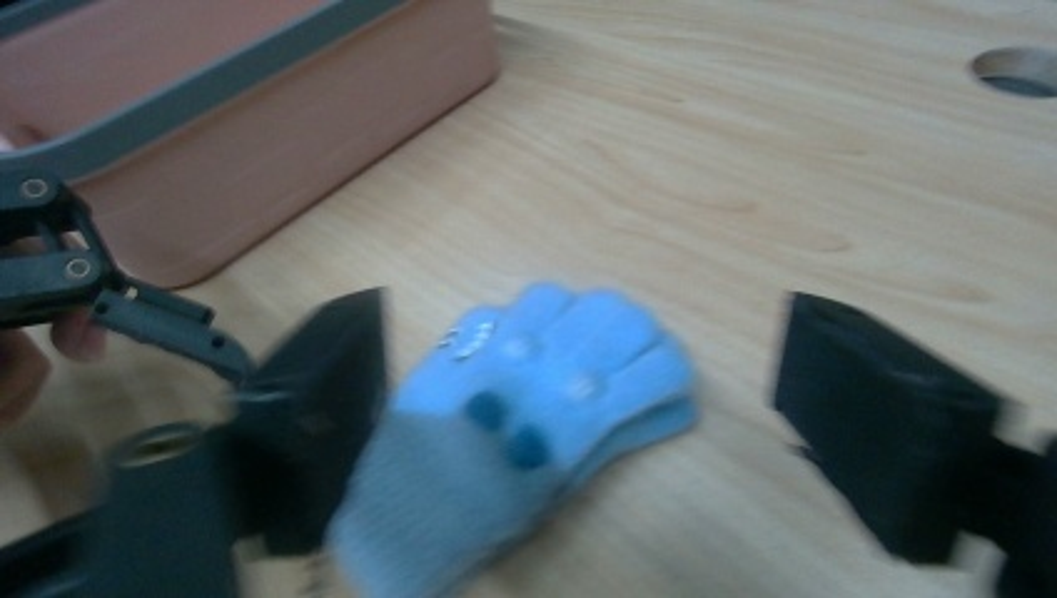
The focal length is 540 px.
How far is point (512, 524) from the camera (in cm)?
16.7
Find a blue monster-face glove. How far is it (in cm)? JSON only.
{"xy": [552, 384], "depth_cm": 19.0}
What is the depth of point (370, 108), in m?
0.290
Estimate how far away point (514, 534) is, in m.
0.169
